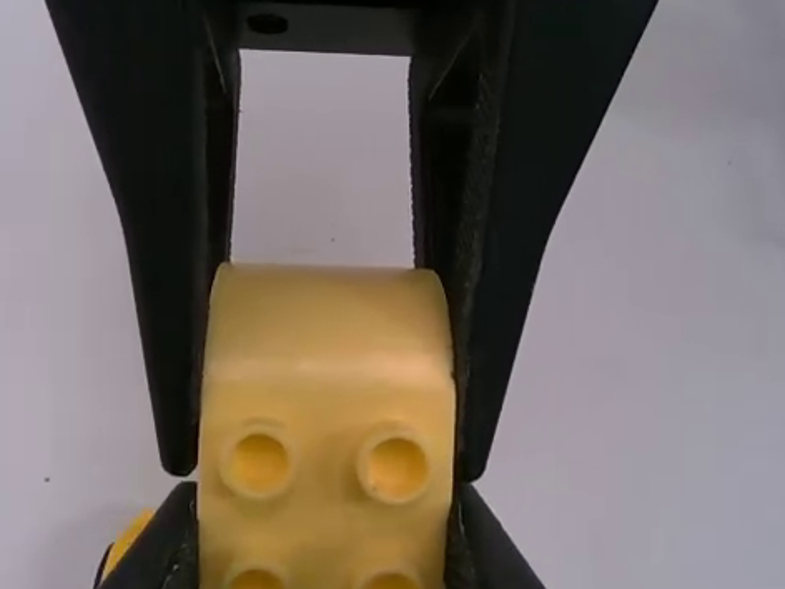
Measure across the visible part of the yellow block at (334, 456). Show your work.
Physical size ≈ 3.2 cm
Endpoints: (198, 452), (452, 460)
Apparent size = √((452 − 198)² + (460 − 452)²) = 254 px
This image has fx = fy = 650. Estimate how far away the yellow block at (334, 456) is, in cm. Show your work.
Depth = focal length × physical size / apparent size = 650 × 3.2 / 254 = 8.2 cm
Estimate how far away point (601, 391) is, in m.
0.259
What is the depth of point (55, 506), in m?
0.228
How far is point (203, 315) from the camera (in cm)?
8.0
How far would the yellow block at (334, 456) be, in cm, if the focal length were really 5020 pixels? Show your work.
Depth = focal length × physical size / apparent size = 5020 × 3.2 / 254 = 63.2 cm
